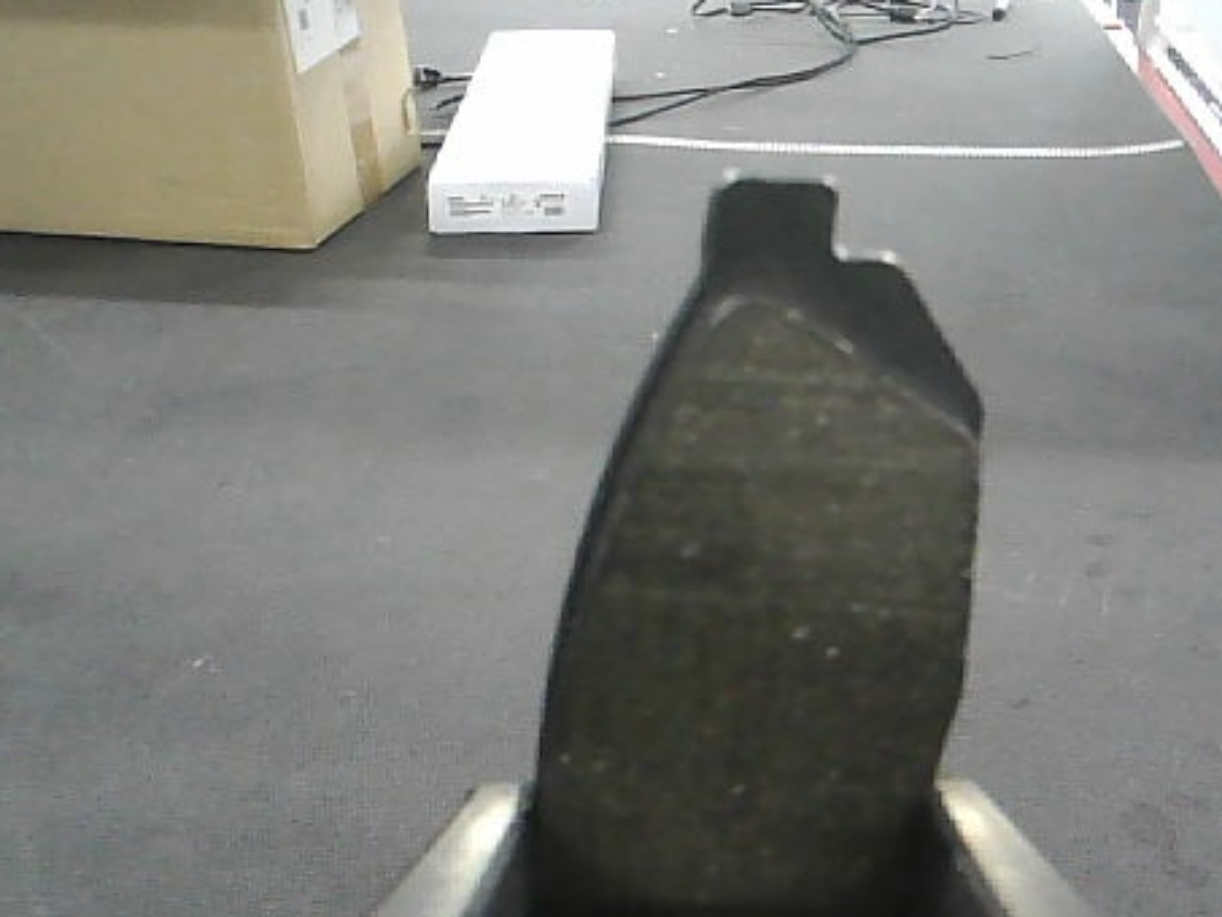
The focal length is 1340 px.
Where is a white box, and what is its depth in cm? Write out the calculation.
Position in the image: (516, 165)
Endpoints: (449, 132), (605, 132)
Size in the image = 605 - 449 = 156 px
Real size ≈ 13.8 cm
Distance from the camera = focal length · real size / size in the image = 1340 · 13.8 / 156 = 118.5 cm
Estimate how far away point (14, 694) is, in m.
0.592
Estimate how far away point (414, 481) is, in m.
0.752
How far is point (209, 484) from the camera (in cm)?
75.0
